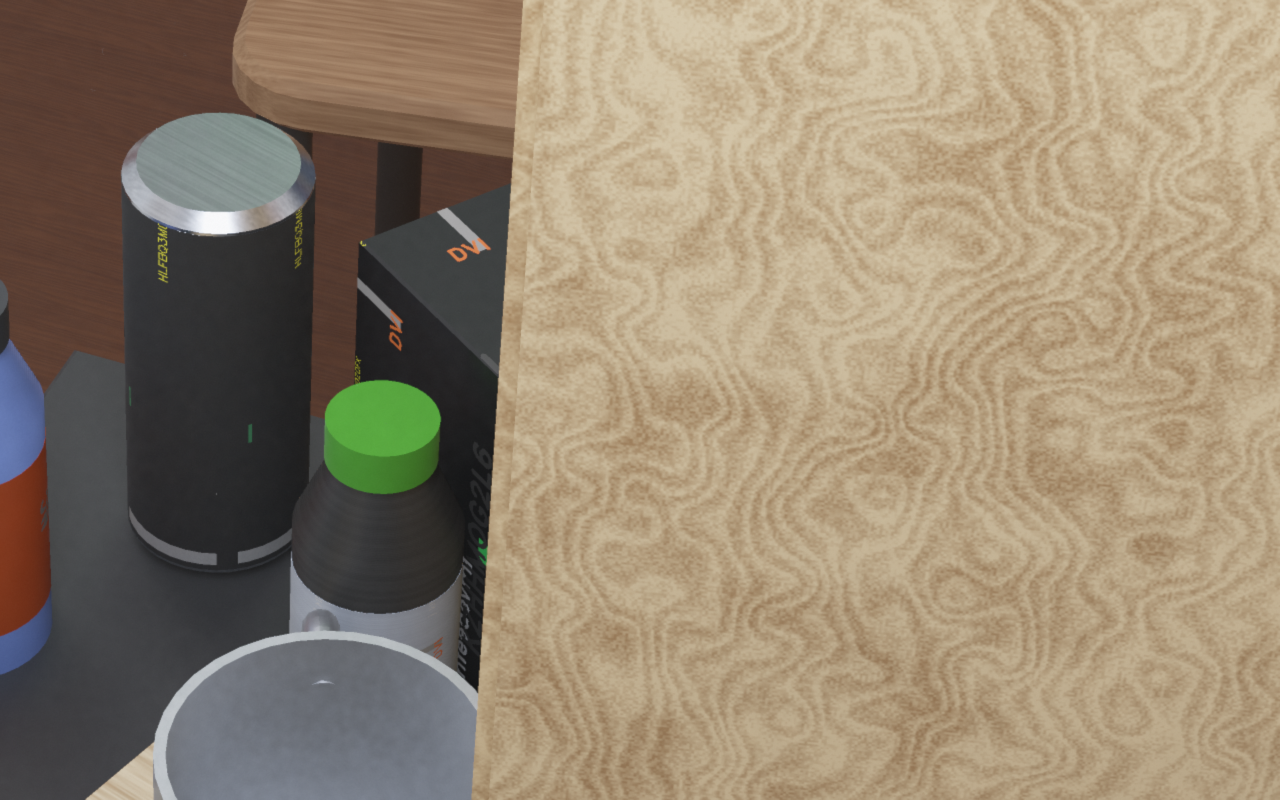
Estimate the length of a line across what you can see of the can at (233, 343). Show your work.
True size: about 5.2 cm
Edges: (124, 343), (311, 343)
Size in the image = 311 - 124 = 187 px
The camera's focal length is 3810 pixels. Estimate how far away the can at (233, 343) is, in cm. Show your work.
Distance = focal length * true size / size in the image = 3810 * 5.2 / 187 = 105.9 cm
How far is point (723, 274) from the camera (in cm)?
63.5
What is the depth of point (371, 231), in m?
2.492
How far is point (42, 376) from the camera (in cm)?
235.9
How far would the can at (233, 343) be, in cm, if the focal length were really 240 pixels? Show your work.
Distance = focal length * true size / size in the image = 240 * 5.2 / 187 = 6.7 cm
